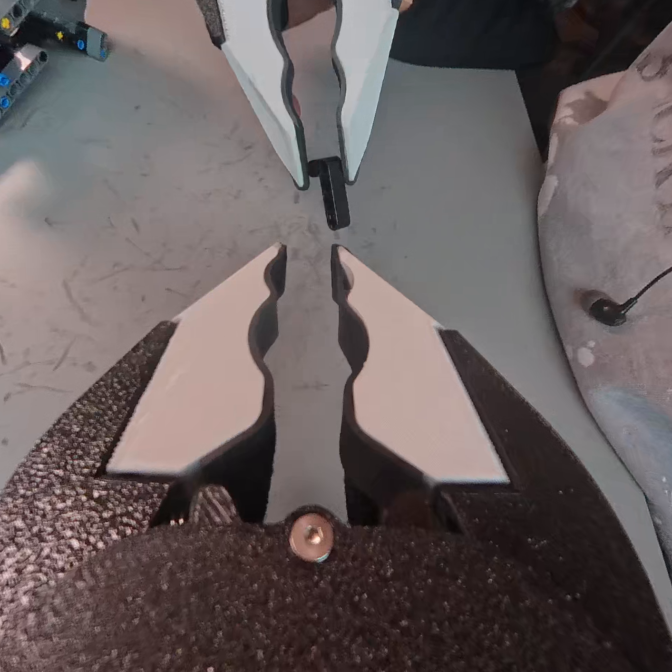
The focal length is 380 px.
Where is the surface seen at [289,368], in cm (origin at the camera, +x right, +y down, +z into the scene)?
(-2.3, 1.3, 18.2)

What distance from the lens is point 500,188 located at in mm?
253

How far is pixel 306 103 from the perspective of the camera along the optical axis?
229 mm

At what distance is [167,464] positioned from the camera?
0.215 feet

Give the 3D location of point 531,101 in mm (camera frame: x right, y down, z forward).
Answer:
(152, -187, 291)

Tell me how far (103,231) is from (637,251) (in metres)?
0.264

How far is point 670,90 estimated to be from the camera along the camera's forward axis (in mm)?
195

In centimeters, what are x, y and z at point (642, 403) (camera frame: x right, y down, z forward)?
(14.0, 2.8, 19.5)

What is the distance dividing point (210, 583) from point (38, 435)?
14.0cm

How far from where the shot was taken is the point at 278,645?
0.154 ft

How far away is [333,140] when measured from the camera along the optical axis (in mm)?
227

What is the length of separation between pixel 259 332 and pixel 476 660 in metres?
0.072

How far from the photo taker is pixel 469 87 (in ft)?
0.904

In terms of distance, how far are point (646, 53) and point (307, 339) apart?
0.831ft

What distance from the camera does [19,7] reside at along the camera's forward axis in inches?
5.65

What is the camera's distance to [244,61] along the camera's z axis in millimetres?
137

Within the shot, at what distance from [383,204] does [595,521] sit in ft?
0.632
